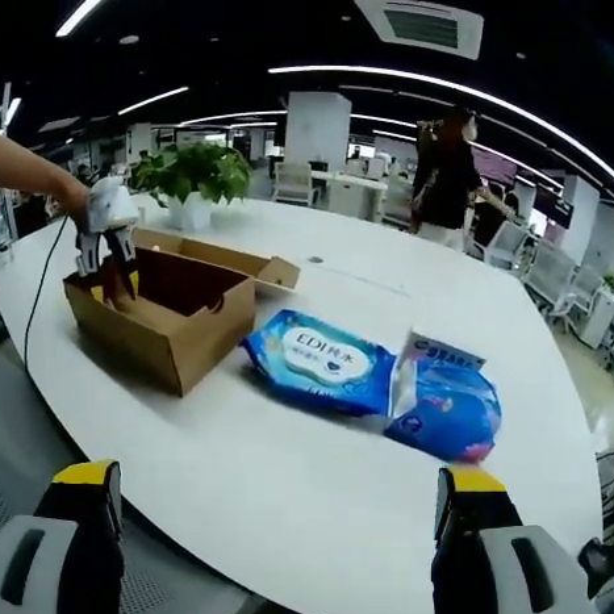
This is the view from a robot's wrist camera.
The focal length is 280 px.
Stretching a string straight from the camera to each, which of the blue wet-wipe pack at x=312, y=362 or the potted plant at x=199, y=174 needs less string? the blue wet-wipe pack
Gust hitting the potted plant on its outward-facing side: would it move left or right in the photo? right
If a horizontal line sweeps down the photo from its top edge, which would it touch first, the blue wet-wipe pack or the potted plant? the potted plant
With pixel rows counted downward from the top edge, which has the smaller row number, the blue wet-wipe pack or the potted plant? the potted plant
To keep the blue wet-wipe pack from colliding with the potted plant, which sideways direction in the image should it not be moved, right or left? left
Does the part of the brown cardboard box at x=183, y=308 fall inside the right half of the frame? no
